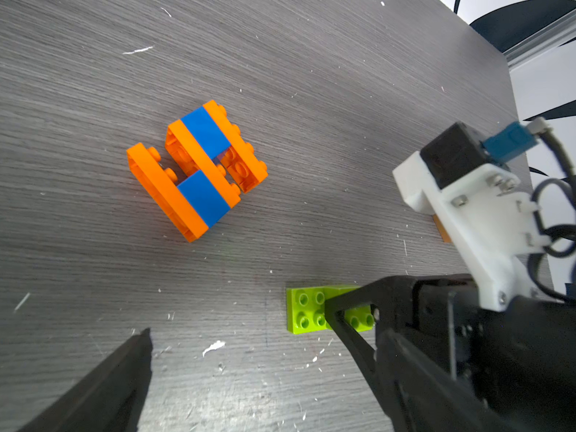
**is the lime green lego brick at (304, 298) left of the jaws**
no

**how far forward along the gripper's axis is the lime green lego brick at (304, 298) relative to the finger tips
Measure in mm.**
about 83 mm

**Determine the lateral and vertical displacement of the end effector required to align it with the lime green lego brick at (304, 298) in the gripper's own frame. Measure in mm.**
right 36 mm and down 58 mm

